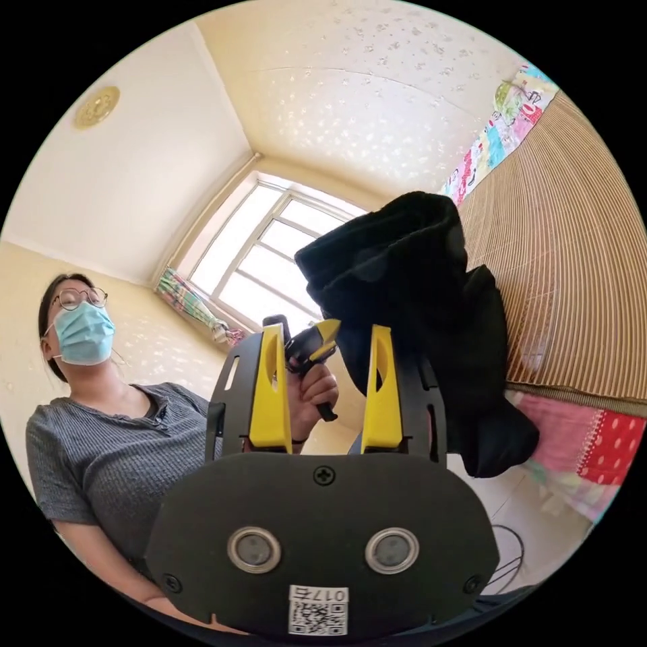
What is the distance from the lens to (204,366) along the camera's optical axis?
1422mm

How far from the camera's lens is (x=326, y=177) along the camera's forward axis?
1782 mm

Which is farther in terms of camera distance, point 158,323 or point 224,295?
point 224,295

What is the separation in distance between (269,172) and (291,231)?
0.93 metres

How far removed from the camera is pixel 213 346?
5.950ft

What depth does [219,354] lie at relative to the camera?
5.714ft

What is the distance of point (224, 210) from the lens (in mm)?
2022

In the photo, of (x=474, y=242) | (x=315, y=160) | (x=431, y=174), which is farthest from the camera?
(x=315, y=160)

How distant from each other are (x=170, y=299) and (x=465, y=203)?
9.275 feet

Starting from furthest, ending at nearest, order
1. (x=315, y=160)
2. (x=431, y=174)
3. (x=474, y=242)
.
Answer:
(x=315, y=160) → (x=431, y=174) → (x=474, y=242)

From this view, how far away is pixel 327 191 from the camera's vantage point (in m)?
1.78

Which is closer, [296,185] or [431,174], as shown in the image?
[431,174]

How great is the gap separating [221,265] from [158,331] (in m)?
1.18

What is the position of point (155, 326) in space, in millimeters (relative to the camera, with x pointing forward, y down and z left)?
(1342, -46, 1563)

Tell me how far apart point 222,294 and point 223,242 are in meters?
0.74

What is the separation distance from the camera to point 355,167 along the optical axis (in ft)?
4.95

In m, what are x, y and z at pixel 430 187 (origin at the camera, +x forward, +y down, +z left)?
(1.261, -1.298, -0.958)

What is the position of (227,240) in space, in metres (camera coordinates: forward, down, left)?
(2.151, -1.201, 1.279)

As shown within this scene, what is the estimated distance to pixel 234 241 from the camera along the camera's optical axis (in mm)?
2129

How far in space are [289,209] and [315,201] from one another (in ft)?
1.12

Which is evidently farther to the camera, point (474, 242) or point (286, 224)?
point (286, 224)

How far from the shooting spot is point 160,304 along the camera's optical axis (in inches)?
68.41

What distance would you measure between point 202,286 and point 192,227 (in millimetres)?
806
